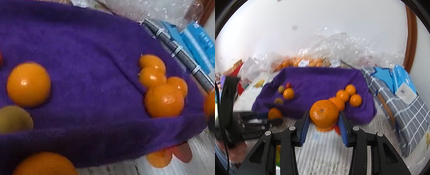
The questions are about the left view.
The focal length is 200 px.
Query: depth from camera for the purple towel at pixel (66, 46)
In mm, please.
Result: About 245 millimetres.
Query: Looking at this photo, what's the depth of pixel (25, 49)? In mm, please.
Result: About 206 millimetres.
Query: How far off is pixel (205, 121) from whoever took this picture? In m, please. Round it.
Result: About 0.23 metres.
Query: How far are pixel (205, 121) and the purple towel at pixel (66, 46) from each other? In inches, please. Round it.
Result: About 8 inches.
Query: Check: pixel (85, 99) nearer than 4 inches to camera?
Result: No.
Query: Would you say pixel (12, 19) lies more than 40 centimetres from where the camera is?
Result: No.
